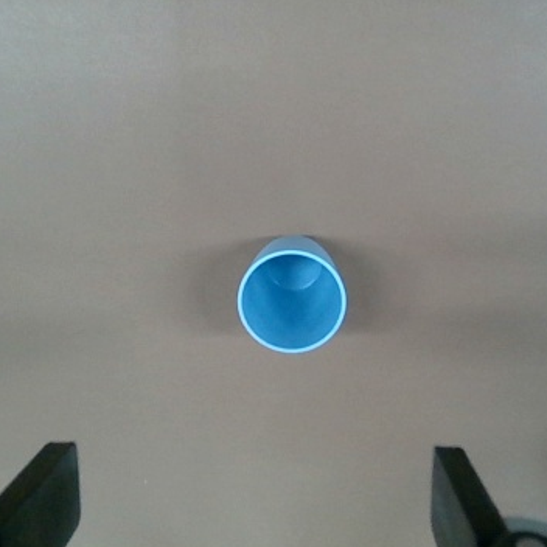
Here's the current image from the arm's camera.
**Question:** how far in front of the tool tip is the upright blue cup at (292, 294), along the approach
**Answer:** about 36.5 cm

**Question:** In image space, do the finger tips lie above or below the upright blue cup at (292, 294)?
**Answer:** below

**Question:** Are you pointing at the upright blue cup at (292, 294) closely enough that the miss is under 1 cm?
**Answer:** no

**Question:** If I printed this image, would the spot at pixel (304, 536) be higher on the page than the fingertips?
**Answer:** no

